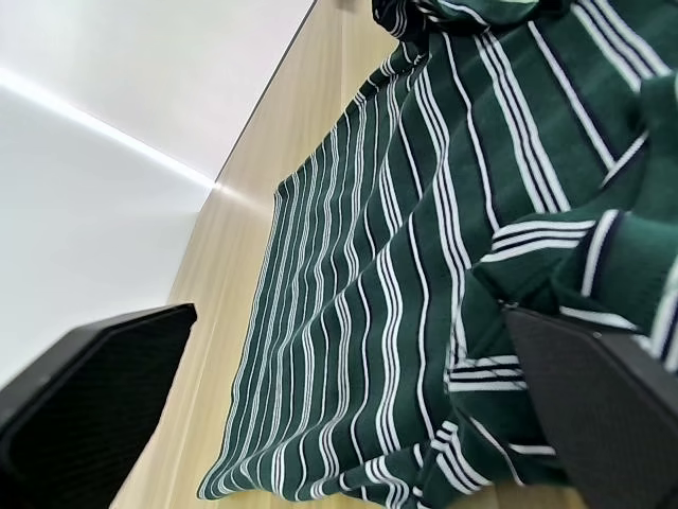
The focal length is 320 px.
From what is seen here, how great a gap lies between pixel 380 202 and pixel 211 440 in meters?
0.288

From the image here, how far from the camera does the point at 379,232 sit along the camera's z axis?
0.661 feet

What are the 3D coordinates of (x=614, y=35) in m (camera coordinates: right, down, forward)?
(0.101, -0.090, 0.117)

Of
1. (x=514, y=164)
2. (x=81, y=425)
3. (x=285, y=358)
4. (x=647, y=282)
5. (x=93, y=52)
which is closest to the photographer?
(x=81, y=425)

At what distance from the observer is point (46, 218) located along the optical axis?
66.2 cm

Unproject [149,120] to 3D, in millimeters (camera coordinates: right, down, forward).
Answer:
(-473, -378, 781)

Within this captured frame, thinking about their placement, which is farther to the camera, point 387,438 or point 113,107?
point 113,107

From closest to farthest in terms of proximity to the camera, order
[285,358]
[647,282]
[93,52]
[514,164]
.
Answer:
1. [647,282]
2. [514,164]
3. [285,358]
4. [93,52]

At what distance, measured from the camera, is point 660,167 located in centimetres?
9.1

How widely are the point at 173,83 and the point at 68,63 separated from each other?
0.684ft

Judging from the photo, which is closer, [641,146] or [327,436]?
[641,146]

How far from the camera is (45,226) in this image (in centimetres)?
65.6

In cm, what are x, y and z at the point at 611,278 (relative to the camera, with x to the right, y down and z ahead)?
(6.2, 0.1, 7.4)

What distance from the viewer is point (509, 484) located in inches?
4.20

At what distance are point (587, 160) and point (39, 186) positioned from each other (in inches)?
36.61

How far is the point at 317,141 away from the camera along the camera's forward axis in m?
0.374

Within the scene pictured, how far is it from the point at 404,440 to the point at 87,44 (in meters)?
0.912

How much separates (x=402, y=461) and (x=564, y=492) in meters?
0.058

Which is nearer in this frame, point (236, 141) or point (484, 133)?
point (484, 133)

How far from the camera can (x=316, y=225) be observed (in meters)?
0.298

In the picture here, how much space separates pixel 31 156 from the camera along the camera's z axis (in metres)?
0.676

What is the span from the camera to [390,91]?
9.90 inches

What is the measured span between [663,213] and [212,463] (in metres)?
0.355
